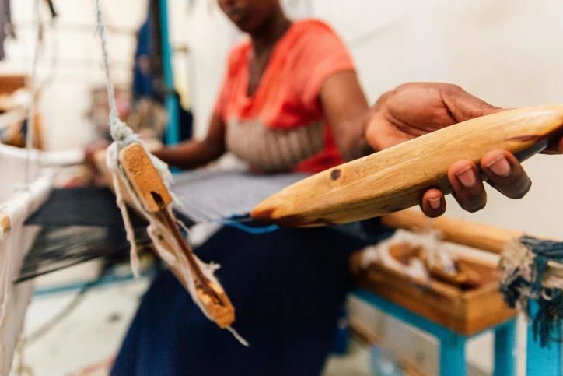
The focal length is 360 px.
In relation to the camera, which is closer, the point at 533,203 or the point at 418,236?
the point at 533,203

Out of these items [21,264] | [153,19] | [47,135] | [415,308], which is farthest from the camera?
[47,135]

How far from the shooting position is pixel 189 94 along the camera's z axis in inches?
85.3

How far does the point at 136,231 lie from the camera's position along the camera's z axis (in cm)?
46

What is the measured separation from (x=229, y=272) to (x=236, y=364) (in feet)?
0.41

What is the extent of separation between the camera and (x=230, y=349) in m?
0.49

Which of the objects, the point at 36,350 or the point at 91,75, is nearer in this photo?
the point at 36,350

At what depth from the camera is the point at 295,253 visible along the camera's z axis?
0.59m

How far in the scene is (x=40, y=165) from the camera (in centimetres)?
80

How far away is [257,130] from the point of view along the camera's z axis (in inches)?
28.6

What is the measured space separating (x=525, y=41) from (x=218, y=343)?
0.58m

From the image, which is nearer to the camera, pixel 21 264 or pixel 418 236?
pixel 21 264

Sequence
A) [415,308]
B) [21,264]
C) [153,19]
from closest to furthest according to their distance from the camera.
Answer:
[21,264], [415,308], [153,19]

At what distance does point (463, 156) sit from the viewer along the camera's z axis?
0.85ft

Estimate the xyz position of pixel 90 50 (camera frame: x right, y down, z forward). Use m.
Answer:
(-1.14, -0.82, 2.12)

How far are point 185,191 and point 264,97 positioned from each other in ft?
0.83

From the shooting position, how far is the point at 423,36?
600 millimetres

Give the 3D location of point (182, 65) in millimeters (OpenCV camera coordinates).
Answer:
(-600, -738, 2161)

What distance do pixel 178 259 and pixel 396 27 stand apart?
59 centimetres

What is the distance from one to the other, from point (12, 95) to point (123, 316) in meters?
1.74

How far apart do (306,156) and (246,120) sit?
0.16 metres

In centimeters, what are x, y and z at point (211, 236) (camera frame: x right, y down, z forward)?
(-13, 9, 69)

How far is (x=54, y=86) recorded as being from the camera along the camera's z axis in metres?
2.18
